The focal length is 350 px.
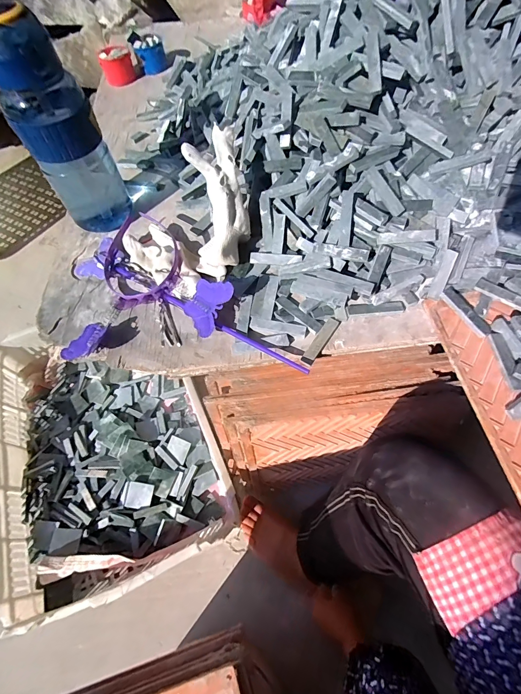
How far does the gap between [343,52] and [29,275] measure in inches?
40.55

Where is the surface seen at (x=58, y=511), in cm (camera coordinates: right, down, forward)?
(-38.6, 31.5, 67.2)

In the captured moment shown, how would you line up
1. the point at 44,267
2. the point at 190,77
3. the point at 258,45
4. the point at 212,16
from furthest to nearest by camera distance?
the point at 44,267 > the point at 212,16 > the point at 190,77 > the point at 258,45

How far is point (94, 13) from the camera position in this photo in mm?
854

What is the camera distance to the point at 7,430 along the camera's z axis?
74.7 centimetres

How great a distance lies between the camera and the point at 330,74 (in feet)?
1.247

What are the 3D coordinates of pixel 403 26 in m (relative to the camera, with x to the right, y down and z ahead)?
(0.150, -0.338, 0.370)

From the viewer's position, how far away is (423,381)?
20.97 inches

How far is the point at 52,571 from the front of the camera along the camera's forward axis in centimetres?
59.6

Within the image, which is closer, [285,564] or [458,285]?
[458,285]

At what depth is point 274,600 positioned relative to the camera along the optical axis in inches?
26.95

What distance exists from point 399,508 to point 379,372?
236 millimetres

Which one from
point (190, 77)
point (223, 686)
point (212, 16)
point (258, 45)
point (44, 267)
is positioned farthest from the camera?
point (44, 267)

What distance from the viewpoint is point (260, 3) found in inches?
28.32

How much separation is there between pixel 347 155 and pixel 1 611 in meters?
0.815

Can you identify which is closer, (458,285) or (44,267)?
(458,285)

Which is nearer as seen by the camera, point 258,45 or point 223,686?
point 223,686

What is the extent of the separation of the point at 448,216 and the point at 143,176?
0.435 meters

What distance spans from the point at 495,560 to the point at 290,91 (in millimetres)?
521

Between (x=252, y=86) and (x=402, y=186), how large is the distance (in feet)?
0.811

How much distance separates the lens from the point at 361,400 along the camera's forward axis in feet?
1.737

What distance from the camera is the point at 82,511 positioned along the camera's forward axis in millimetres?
677

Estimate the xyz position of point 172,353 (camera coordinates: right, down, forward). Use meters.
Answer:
(-0.096, 0.007, 0.386)
